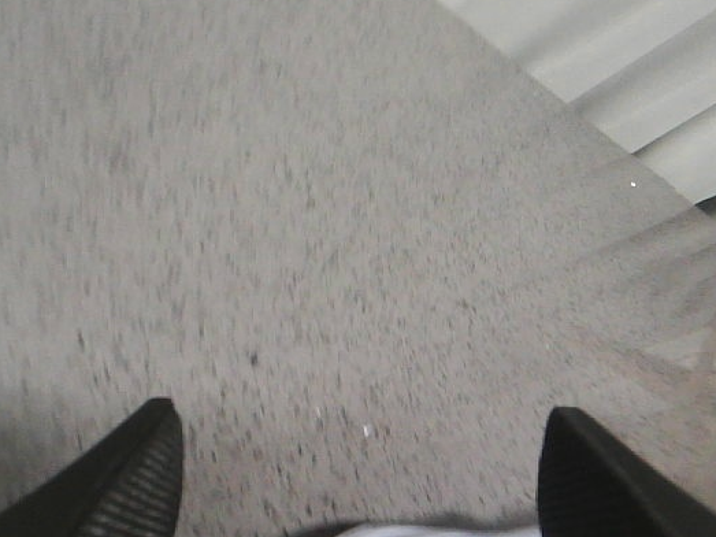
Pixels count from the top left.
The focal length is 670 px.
What's the distance to point x=347, y=219 from the camera position?
Answer: Approximately 31.5 centimeters
how far away is point x=493, y=326 from the camera in this shot
Answer: Approximately 37.1 centimeters
What's the depth of point x=560, y=492 in this frame?
Answer: Approximately 10.6 centimeters
Give me the depth of point x=659, y=189.
Answer: Approximately 71.0 centimeters
how far away is point x=111, y=450 from the camera in this shot
Answer: Approximately 9.2 centimeters
How far is it from point x=659, y=189 over to point x=111, y=450?
Answer: Approximately 71.9 centimeters
